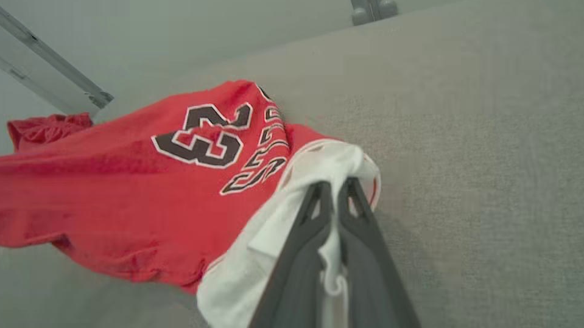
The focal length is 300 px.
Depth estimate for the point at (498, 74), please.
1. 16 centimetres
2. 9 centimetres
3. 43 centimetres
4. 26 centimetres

4

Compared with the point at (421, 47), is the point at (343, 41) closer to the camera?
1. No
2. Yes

1

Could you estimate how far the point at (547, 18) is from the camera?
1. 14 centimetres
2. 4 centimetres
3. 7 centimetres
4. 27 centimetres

4

